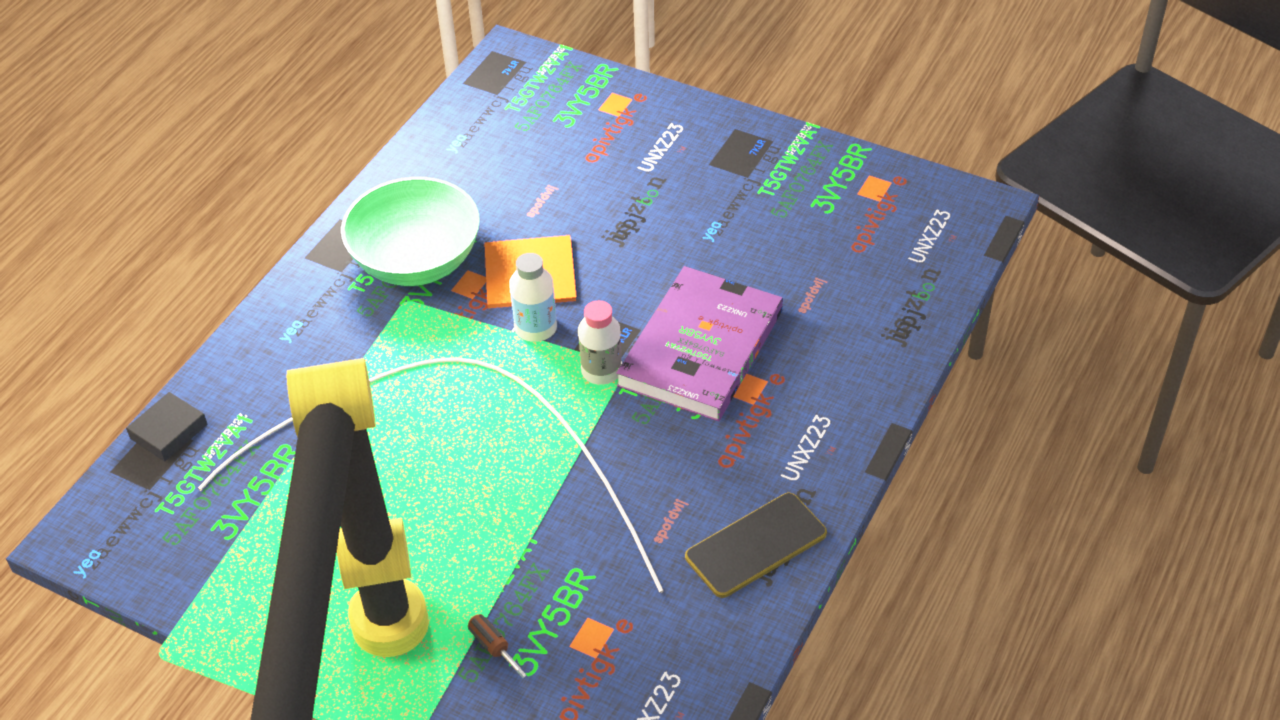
Estimate the distance from the camera to the phone seen at (755,544). (Unit: m) 1.78 m.
Depth-wise, which is further back, the surface at (384,651) or the bowl seen at (411,230)? The bowl seen at (411,230).
Tell me whether the surface at (275,691) is closer to the camera than the bottle seen at (599,344). Yes.
